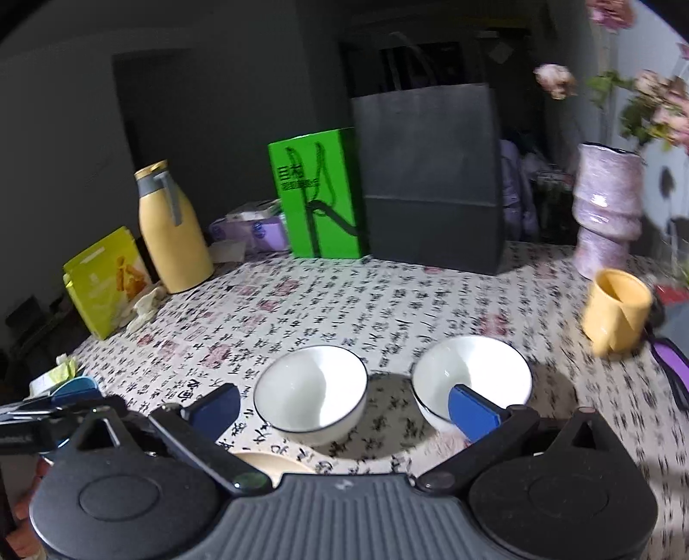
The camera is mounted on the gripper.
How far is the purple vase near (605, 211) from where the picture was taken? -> 38.4 centimeters
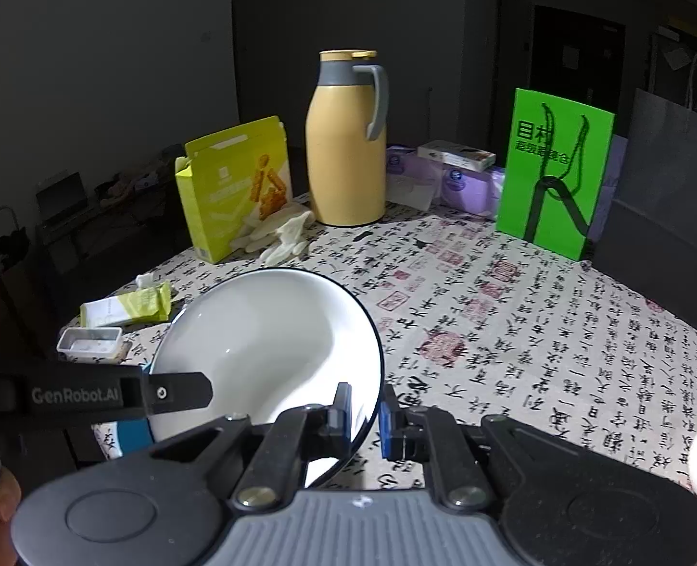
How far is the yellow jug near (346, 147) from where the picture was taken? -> 57.4 centimeters
